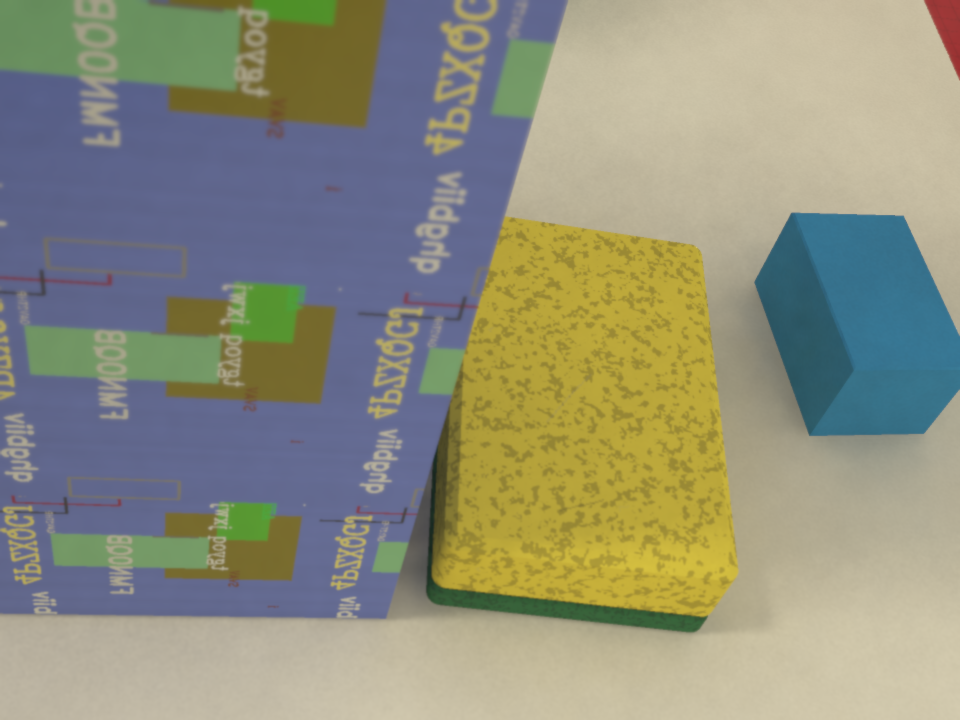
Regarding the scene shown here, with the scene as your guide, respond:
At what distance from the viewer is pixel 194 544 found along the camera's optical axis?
0.219 meters

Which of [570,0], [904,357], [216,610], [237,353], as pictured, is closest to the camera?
[237,353]

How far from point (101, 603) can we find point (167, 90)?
0.397 feet

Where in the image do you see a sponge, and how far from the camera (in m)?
(585, 438), 0.252 m

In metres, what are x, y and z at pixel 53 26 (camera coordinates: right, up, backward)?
(-0.044, 0.034, -0.135)

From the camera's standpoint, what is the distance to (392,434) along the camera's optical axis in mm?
198

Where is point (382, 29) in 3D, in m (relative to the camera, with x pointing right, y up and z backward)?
(-0.010, 0.035, -0.138)

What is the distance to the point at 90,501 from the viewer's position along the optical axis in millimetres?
206

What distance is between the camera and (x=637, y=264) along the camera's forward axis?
0.284 meters

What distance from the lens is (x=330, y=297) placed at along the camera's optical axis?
0.172 meters

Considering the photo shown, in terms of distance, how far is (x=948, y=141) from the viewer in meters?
0.372

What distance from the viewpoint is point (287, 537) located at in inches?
8.66

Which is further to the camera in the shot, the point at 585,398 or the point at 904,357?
the point at 904,357

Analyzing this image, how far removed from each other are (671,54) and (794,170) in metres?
0.051

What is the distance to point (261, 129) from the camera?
0.148m

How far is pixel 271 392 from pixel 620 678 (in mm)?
101

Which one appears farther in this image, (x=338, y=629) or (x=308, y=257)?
(x=338, y=629)

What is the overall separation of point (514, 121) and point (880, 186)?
0.755 ft
